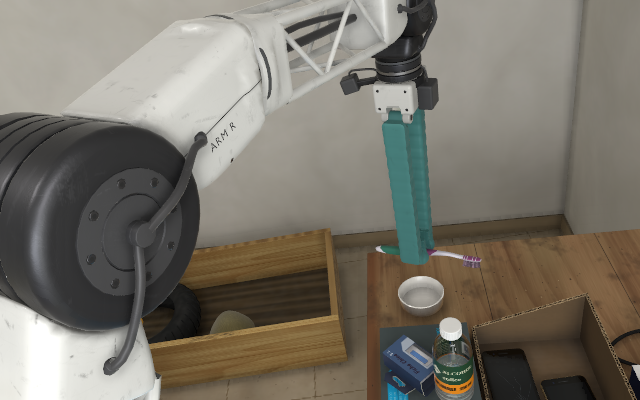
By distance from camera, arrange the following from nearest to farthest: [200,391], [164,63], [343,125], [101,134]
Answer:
[101,134]
[164,63]
[200,391]
[343,125]

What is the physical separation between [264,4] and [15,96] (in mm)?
1928

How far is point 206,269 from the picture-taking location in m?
2.260

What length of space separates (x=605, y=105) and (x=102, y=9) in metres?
1.673

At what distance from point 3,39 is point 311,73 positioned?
3.670 ft

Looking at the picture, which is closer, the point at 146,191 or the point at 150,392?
the point at 146,191

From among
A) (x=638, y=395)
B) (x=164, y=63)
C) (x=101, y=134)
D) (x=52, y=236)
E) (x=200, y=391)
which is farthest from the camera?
(x=200, y=391)

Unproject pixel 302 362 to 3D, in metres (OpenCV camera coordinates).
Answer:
(-0.061, 0.563, 1.891)

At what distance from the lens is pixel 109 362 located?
1.115 feet

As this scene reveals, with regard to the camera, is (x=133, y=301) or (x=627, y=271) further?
(x=627, y=271)

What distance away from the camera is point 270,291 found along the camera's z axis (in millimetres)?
2222

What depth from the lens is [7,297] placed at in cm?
32.7

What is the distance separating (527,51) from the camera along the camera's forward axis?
6.101 ft

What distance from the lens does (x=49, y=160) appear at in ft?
0.954

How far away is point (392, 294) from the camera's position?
3.540 ft

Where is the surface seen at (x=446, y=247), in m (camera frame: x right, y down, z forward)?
(0.270, 0.101, 1.164)

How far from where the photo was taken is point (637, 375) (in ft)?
2.487

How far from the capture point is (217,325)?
1925 mm

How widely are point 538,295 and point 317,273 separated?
1.323 metres

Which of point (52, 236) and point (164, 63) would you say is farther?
point (164, 63)

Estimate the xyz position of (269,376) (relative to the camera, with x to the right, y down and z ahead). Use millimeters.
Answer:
(-176, 615, 1903)

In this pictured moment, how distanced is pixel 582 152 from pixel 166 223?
1.878 m

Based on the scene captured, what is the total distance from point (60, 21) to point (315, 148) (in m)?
1.013
